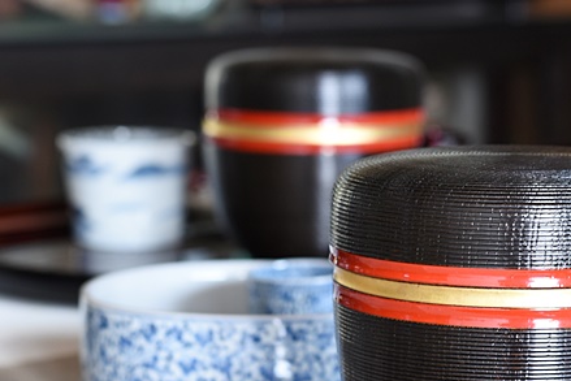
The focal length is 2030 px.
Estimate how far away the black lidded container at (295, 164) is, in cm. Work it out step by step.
Opposite edges: (202, 138), (423, 138)
Actual size ≈ 12.9 cm
Size in the image = 423 - 202 = 221 px
Depth = focal length · actual size / size in the image = 2030 · 12.9 / 221 = 118.5 cm
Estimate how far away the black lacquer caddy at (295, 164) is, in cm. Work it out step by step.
Opposite edges: (202, 138), (423, 138)
Actual size ≈ 12.9 cm
Size in the image = 423 - 202 = 221 px
Depth = focal length · actual size / size in the image = 2030 · 12.9 / 221 = 118.5 cm
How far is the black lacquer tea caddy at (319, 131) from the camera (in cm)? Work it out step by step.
Opposite edges: (202, 138), (423, 138)
Actual size ≈ 12.9 cm
Size in the image = 423 - 202 = 221 px
Depth = focal length · actual size / size in the image = 2030 · 12.9 / 221 = 118.5 cm
